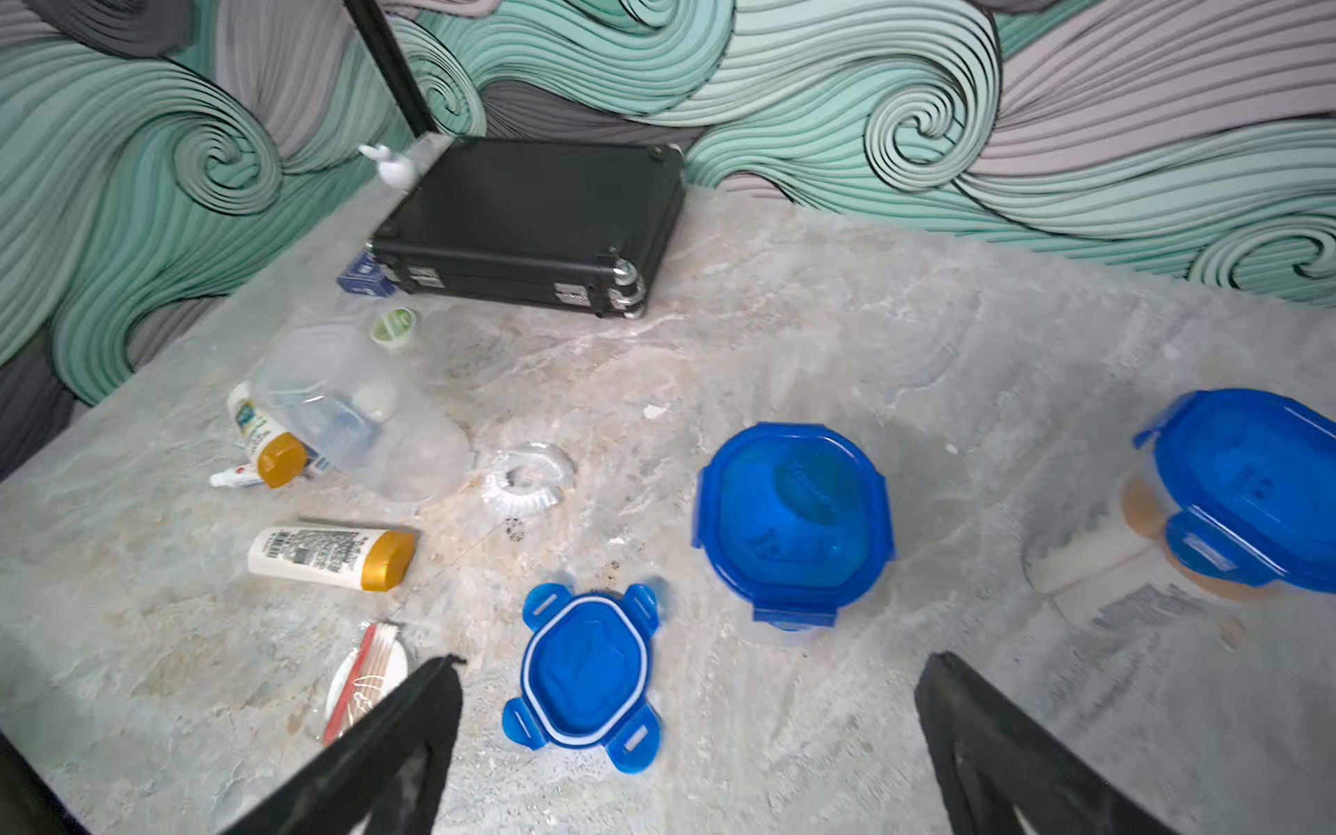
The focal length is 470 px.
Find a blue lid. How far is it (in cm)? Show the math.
Location: (790, 534)
Edges: (724, 579), (867, 459)
Apparent size = sqrt((867 - 724)**2 + (579 - 459)**2) = 187 px
True size ~ 8.6 cm
Depth = focal length * true size / apparent size = 470 * 8.6 / 187 = 21.6 cm
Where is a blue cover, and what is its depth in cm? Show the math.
Location: (582, 705)
Edges: (521, 677), (648, 678)
Apparent size = sqrt((648 - 521)**2 + (678 - 677)**2) = 127 px
True size ~ 8.6 cm
Depth = focal length * true size / apparent size = 470 * 8.6 / 127 = 31.8 cm
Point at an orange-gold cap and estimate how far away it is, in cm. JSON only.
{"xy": [392, 549], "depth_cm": 36.0}
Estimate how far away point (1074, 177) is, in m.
0.430
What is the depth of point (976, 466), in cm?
38.0
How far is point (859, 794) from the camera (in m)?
0.277
